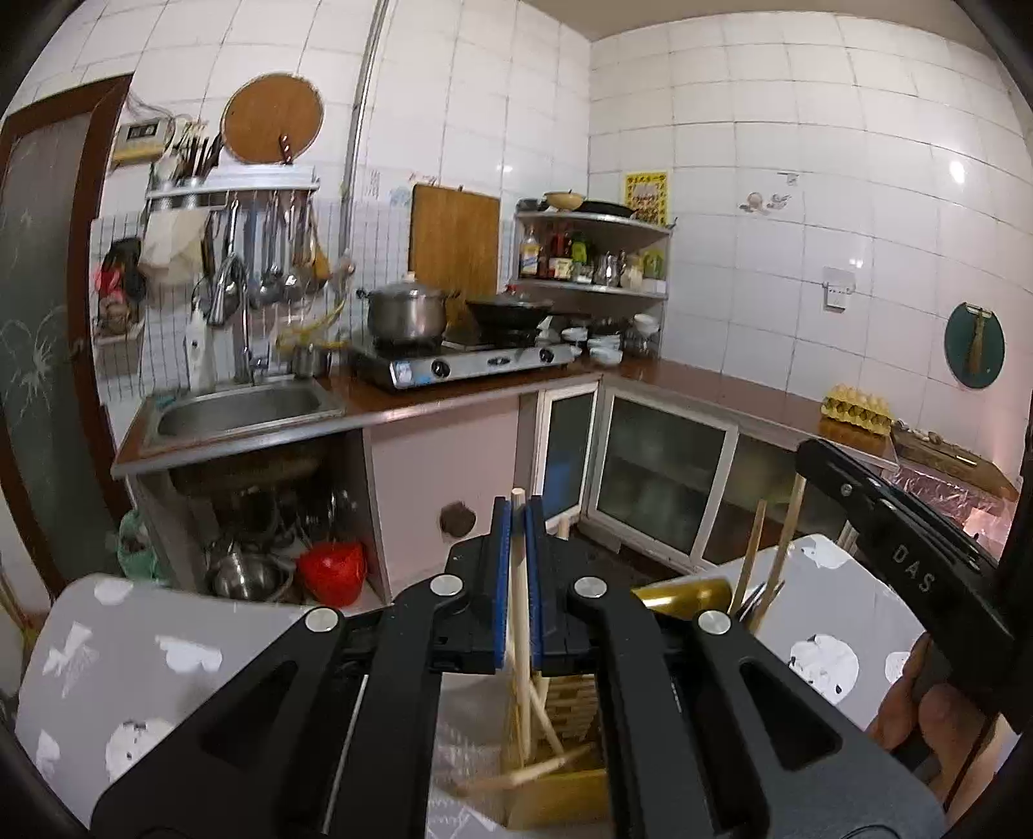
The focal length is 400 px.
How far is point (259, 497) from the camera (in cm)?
100.4
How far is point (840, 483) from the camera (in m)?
0.128
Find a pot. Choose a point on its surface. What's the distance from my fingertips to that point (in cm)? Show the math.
Where the fingertips would meet: at (515, 515), depth ≈ 13.1 cm
Pot: at (407, 313), depth ≈ 107.7 cm
Forward = object depth - fingertip depth = 107.7 - 13.1 = 94.6 cm
Right of the fingertips ≈ -30.9 cm
Down from the fingertips ≈ -31.1 cm
Total distance = √(forward² + right² + down²) = √(94.6² + (-30.9)² + (-31.1)²) = 104.3 cm
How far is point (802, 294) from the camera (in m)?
1.296
